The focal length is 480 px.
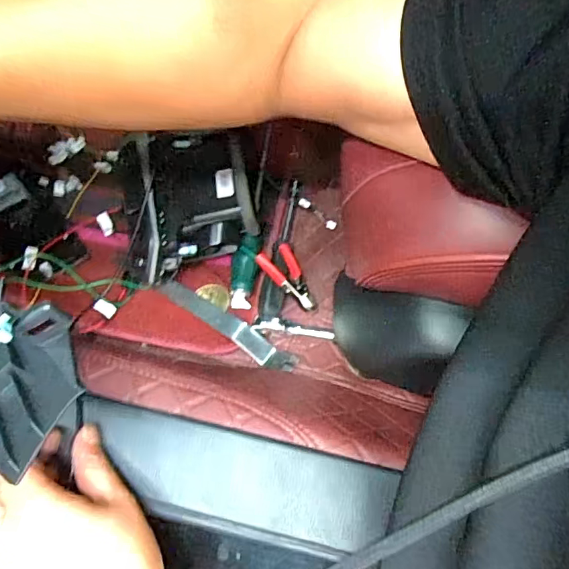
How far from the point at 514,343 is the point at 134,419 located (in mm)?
263

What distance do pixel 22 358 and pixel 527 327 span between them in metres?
0.254

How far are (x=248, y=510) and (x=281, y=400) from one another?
85 mm

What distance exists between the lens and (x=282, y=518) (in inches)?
13.06

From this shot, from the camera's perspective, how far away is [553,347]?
0.618ft

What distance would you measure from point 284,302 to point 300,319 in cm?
2.5

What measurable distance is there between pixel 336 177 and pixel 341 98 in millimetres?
291

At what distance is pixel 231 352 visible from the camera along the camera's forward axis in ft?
1.587

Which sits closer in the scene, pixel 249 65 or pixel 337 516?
pixel 249 65

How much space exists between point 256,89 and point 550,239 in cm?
17.5

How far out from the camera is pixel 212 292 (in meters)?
0.504

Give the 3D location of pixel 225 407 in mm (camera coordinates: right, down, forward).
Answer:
(-45, 93, 364)

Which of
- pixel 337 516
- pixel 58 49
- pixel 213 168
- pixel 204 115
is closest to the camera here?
pixel 58 49

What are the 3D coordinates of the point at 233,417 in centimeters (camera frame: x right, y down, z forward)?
(-3.8, 9.9, 35.9)

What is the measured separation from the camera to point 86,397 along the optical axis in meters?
0.355

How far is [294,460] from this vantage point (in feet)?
1.125

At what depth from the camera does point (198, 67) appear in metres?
0.262

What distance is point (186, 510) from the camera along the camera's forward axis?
0.333 m

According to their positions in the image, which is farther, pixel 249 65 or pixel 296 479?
pixel 296 479

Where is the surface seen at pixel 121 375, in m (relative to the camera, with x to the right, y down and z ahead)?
(-0.127, 0.071, 0.376)

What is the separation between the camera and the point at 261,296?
0.494 metres

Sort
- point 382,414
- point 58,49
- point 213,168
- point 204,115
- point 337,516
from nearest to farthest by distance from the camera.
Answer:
point 58,49
point 204,115
point 337,516
point 382,414
point 213,168
